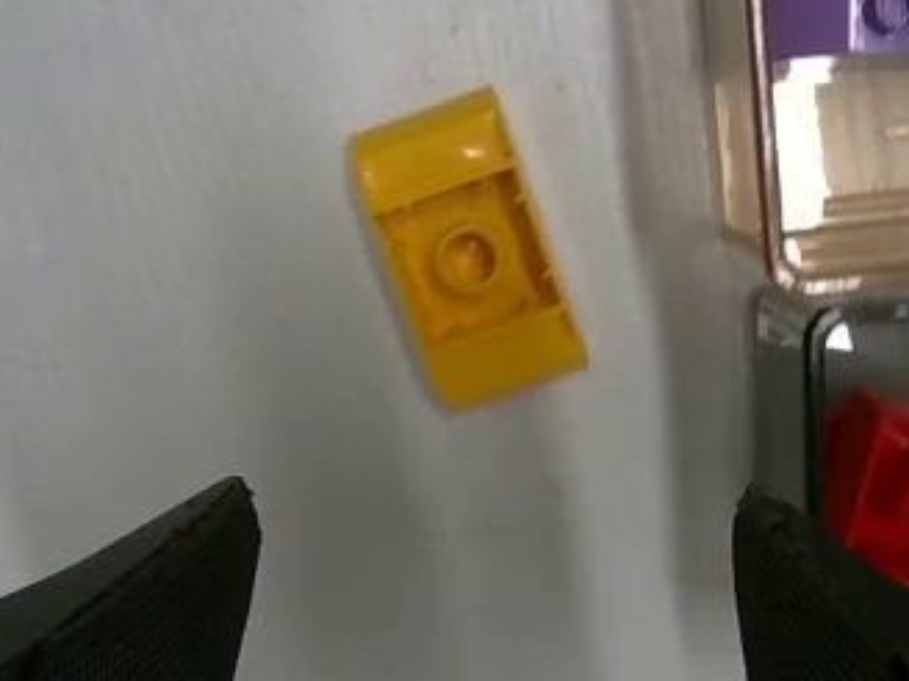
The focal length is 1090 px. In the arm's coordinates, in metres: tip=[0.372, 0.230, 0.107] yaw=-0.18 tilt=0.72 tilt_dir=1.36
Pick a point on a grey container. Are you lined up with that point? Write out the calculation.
Grey container: pixel (780, 400)
Going straight down, the gripper lands at: (498, 403)
Offset right in the image ≈ 0.063 m
Offset up in the image ≈ -0.002 m
Image right, in the arm's axes = (cos(yaw), sin(yaw)) = (cos(-0.18), sin(-0.18)) = (0.984, -0.179)
Image up, in the arm's axes = (-sin(yaw), cos(yaw)) = (0.179, 0.984)
Move = offset right · image right + offset up · image up = 0.063 · (0.984, -0.179) + (-0.002) · (0.179, 0.984) = (0.062, -0.013) m
Goal = tip + move = (0.372, 0.230) + (0.062, -0.013) = (0.434, 0.217) m
Length of the move = √(0.062² + (-0.013)²) = 0.063 m
Lined up (within 0.02 m)? 0.063 ≥ 0.02, so no
